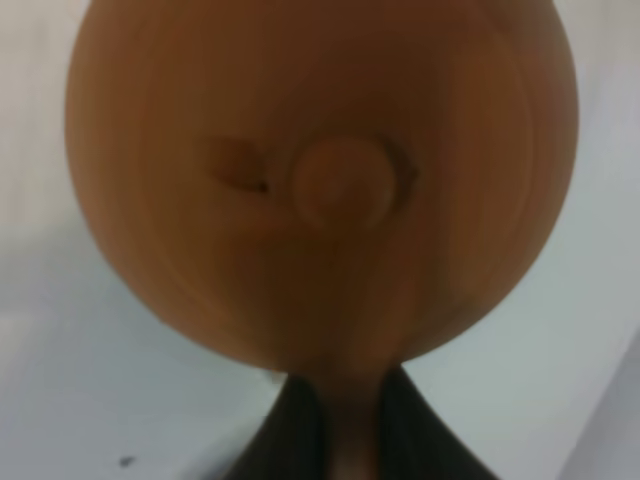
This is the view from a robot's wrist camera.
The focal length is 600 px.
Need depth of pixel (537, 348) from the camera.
I'd say 349 millimeters.

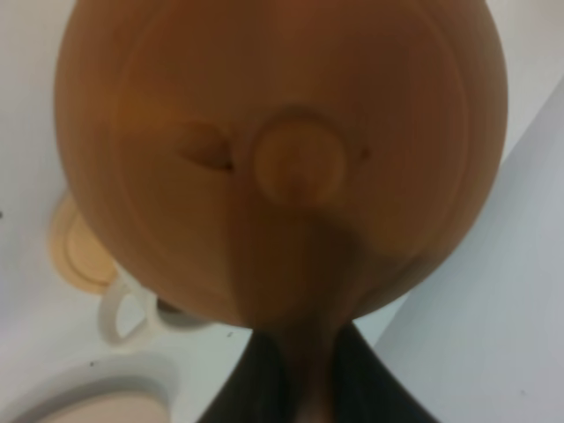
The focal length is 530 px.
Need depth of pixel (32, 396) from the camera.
I'd say 240 millimeters.

